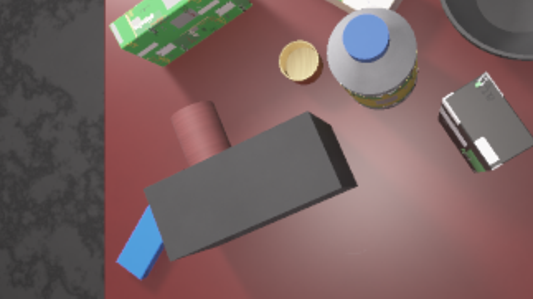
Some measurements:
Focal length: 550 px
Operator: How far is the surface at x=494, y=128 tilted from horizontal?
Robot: About 0°
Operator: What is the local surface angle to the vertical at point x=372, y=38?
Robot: About 90°
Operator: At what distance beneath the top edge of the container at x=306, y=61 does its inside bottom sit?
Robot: About 2.0 cm
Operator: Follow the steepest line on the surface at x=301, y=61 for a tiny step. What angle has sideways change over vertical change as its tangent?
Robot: About 90°
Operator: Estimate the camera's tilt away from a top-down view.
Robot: About 16°
